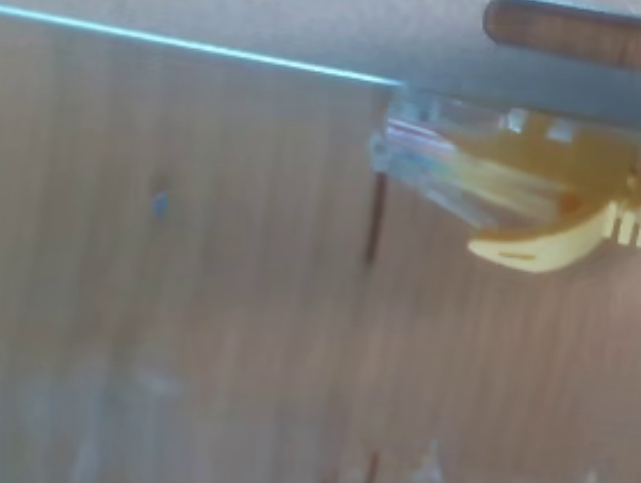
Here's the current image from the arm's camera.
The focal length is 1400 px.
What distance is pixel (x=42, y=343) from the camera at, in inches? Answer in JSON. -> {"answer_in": 6.8}
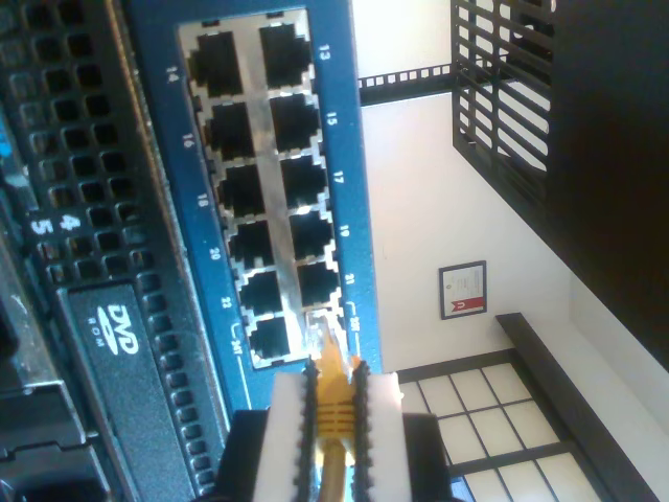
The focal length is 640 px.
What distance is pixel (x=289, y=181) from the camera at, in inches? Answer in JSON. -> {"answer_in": 5.7}
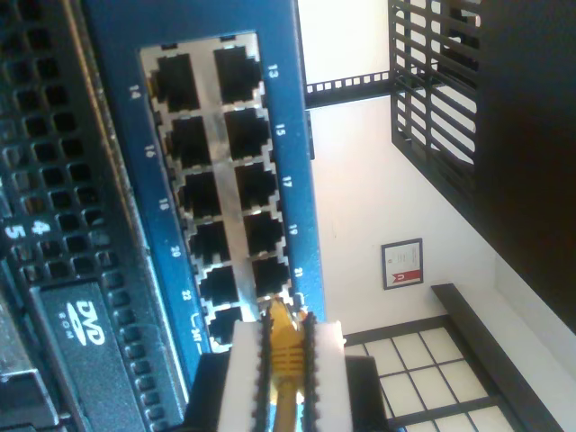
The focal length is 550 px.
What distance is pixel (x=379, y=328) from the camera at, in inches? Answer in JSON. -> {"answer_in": 181.5}
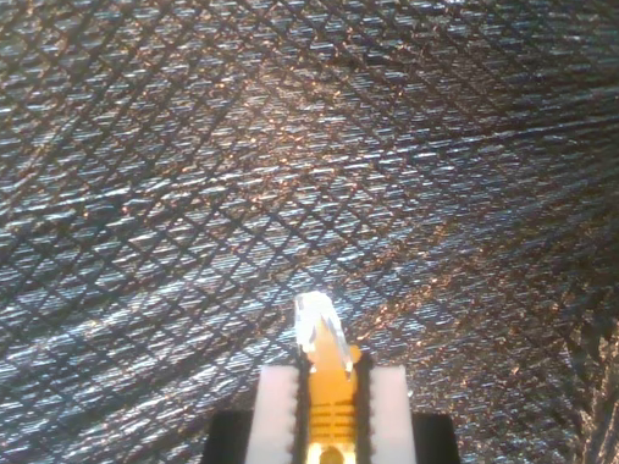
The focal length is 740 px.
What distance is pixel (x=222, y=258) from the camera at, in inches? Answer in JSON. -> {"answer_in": 10.4}
